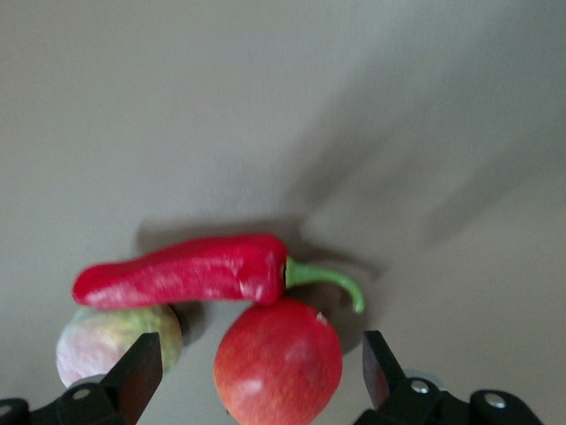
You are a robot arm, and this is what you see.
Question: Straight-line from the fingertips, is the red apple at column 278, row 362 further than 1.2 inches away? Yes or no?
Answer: No

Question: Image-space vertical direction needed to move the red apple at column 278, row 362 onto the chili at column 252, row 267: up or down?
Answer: up

